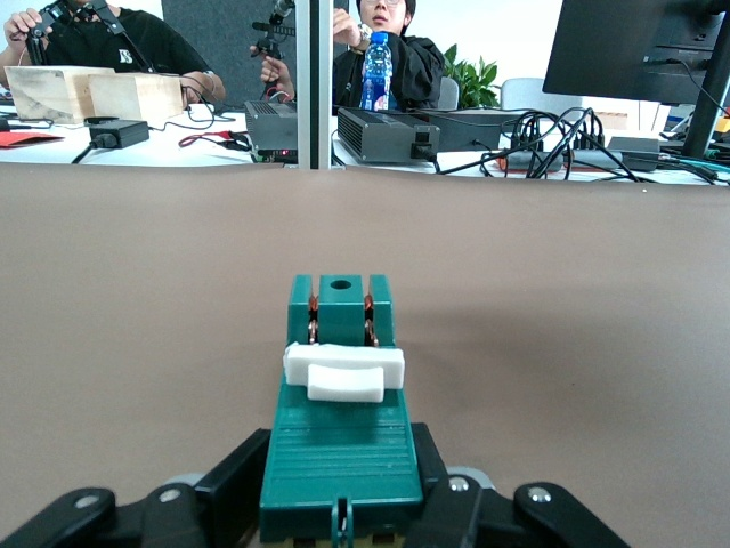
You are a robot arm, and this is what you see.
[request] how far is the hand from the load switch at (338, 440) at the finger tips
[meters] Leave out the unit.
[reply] 0.039
